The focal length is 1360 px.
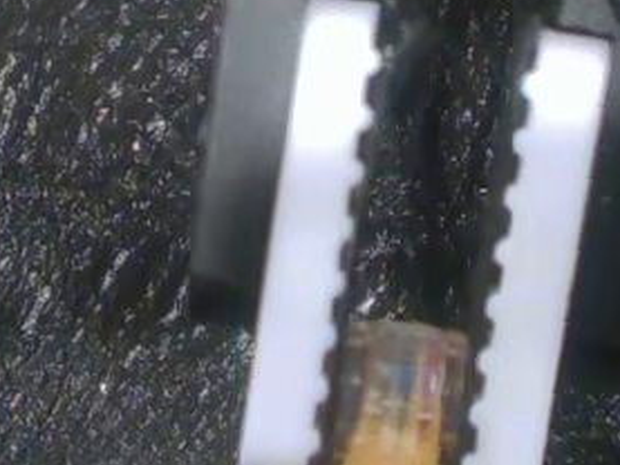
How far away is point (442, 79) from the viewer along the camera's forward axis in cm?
42.9

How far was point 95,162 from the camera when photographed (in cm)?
44.9

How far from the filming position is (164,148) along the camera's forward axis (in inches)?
17.49

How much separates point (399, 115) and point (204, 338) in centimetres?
9.3

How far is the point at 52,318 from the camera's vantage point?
443mm

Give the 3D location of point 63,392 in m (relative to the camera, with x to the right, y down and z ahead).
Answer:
(-0.078, 0.051, 0.438)

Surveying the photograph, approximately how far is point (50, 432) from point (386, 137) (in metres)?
0.142

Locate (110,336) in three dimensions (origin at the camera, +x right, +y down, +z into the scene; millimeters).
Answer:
(-63, 33, 437)

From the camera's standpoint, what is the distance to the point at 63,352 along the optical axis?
1.444 ft

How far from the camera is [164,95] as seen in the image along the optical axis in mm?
447

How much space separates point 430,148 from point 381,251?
1.41 inches

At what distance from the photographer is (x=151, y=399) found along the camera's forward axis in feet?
1.412

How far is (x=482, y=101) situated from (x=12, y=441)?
184 mm

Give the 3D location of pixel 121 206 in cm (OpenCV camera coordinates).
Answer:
(-6.0, -0.8, 44.4)

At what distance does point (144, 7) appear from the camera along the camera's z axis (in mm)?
454

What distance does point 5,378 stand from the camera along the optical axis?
1.456ft
